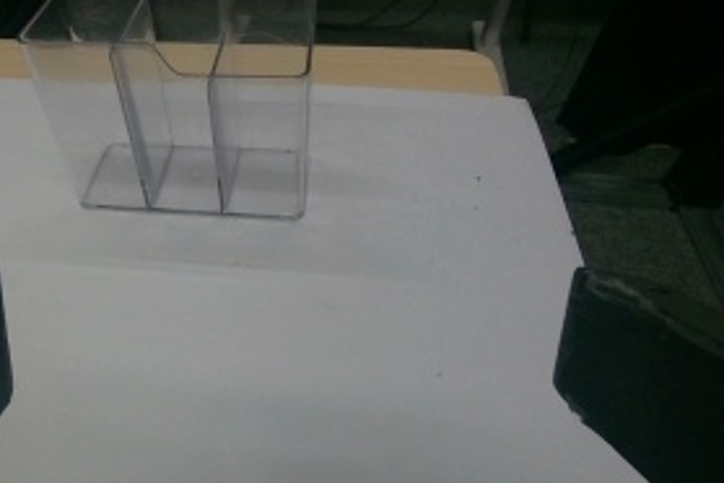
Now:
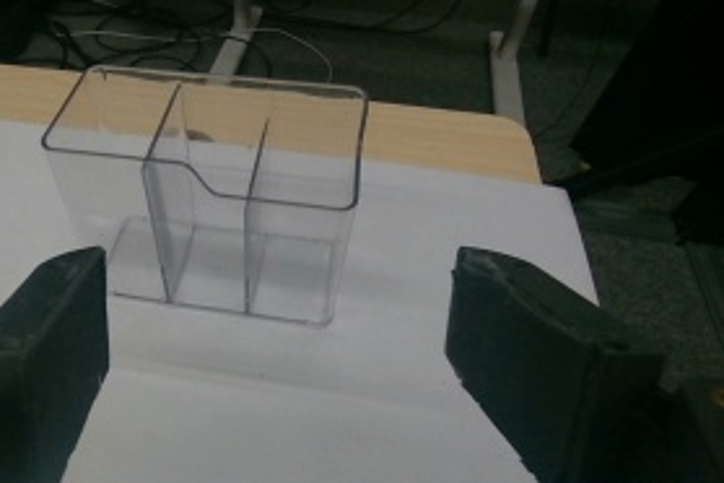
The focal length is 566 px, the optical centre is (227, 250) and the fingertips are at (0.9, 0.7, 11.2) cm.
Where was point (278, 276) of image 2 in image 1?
[252, 182]
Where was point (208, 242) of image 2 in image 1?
[185, 159]
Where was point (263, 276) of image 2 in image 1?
[237, 183]
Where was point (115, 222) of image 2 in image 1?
[98, 147]
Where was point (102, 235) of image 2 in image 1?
[86, 160]
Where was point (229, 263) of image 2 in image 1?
[205, 175]
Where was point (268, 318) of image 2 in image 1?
[243, 216]
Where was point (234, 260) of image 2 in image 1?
[209, 172]
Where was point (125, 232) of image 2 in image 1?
[107, 157]
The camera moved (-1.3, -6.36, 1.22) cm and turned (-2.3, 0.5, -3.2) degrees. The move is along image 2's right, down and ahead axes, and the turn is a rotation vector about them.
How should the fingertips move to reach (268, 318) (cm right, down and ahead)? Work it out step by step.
Same point in image 1: (243, 216)
Lens distortion: small
Corrected for the turn = (243, 216) rotated by (2.3, -0.5, 3.2) degrees = (241, 194)
Parallax in y = 194 - 318 = -124 px
Pixels from centre = 194 - 250 = -56 px
Depth = (focal length × move down - pixels from centre × move ahead) / parallax = (566 × (-6.36) - (-56) × 1.22) / (-124) = (-3599.76 - (-68.32)) / (-124) = -3531.44 / (-124) = 28.5 cm
Right of the camera = (x - centre x) × depth / focal length = (268 - 227) × 28.5 / 566 = 2.1 cm
Down from the camera = (y - centre y) × depth / focal length = (318 - 250) × 28.5 / 566 = 3.4 cm
From the fingertips = (right, down, depth) - fingertips = (2.1, 3.4, 28.5) - (0.9, 0.7, 11.2) = (1.2, 2.7, 17.3) cm
Between the fingers? no
